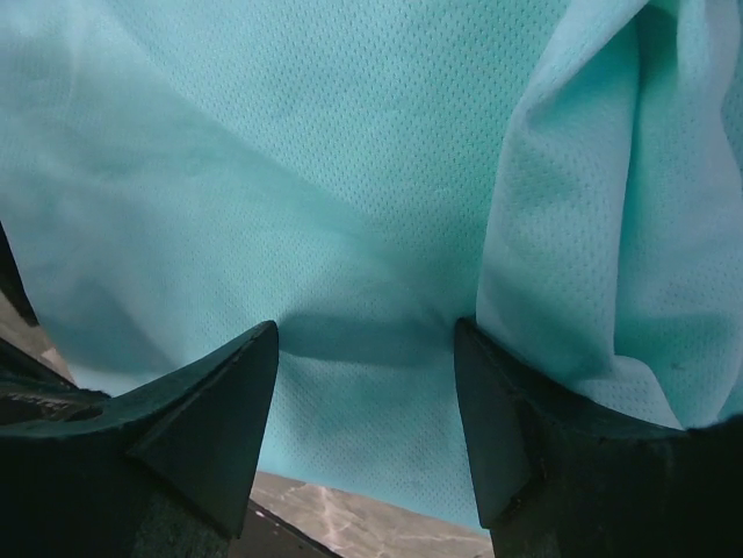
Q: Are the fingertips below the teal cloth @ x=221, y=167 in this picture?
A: Yes
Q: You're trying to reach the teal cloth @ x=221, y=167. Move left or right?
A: Left
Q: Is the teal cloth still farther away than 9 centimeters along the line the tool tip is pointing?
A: No
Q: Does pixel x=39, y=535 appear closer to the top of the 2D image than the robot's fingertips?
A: No
